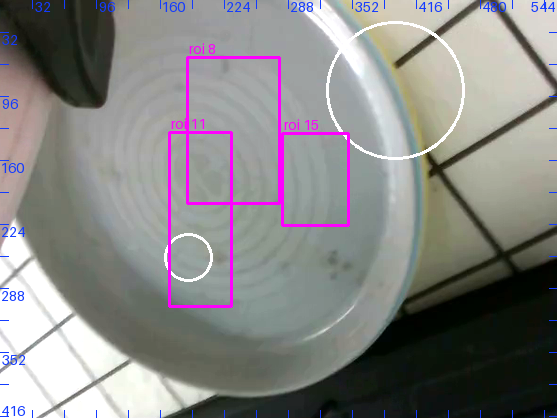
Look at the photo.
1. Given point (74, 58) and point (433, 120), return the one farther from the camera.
Farther: point (433, 120)
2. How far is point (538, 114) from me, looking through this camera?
About 20.8 centimetres from the camera.
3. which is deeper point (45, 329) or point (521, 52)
The farther one is point (45, 329).
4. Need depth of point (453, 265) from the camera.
Maybe 24.2 centimetres.
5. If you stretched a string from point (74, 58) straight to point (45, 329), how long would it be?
Best guess: 34.9 centimetres.
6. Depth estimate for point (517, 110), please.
It's about 21.1 centimetres away.
